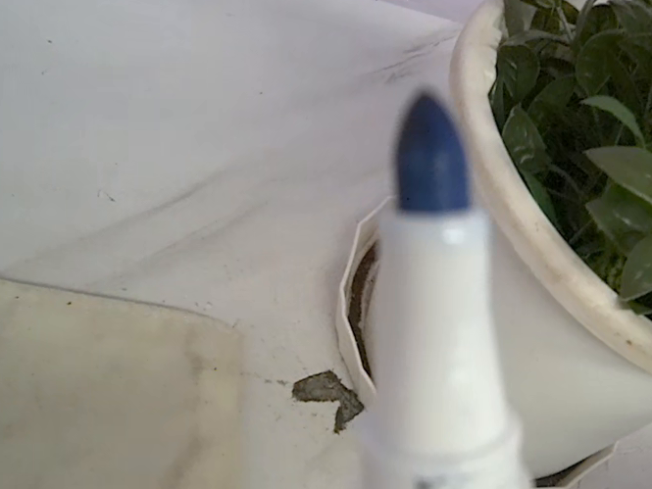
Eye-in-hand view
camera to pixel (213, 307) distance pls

Around 30.0 cm.

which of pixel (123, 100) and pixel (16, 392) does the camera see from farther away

The more distant is pixel (123, 100).

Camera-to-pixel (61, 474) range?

Estimated at 23.4 cm.

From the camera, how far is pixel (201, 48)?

I'd estimate 39.0 cm.

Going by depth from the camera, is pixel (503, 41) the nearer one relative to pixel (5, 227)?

Yes

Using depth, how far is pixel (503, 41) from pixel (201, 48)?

It comes to 21.1 cm.

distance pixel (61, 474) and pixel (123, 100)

I'd say 17.8 cm.

